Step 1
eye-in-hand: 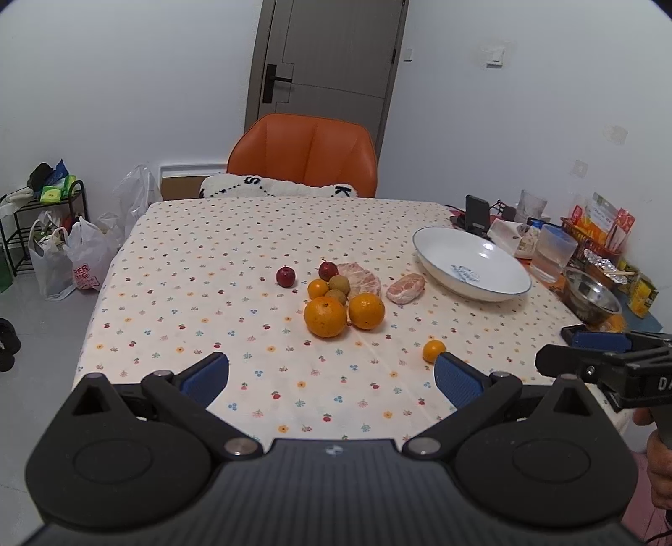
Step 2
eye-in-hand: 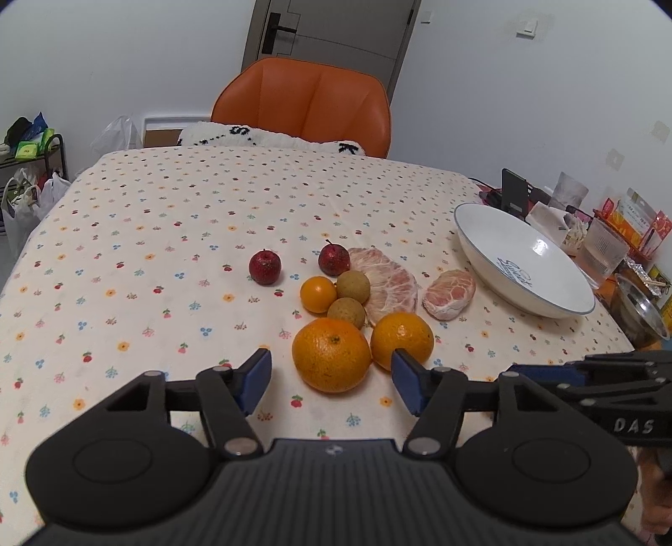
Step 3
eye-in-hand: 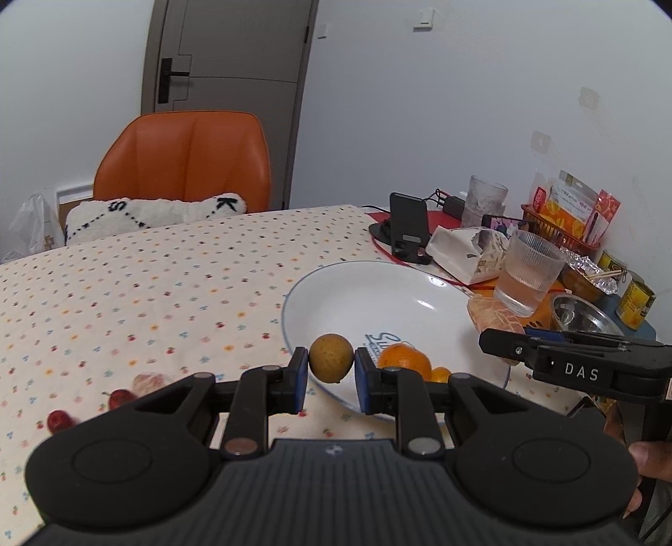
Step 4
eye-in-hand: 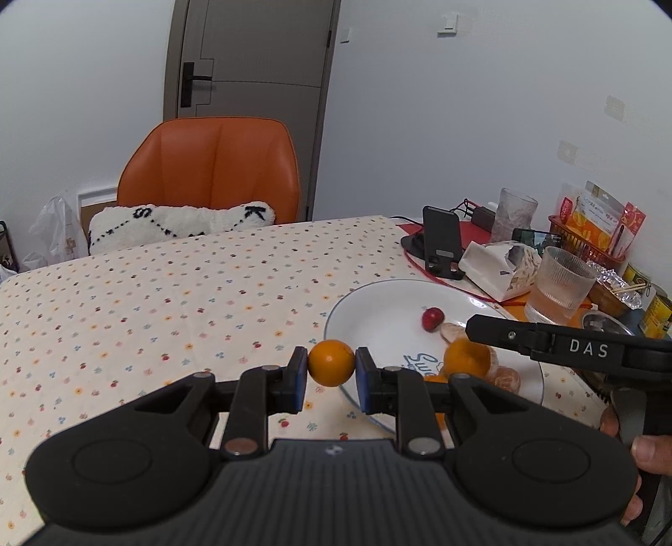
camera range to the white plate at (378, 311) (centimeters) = 30.9
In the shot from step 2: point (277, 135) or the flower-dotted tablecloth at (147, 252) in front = flower-dotted tablecloth at (147, 252)
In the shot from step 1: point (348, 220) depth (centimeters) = 58.6
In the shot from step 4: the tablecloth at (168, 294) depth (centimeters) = 31.9
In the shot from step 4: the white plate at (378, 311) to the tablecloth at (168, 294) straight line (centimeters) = 23.2
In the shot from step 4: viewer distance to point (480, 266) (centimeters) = 40.0
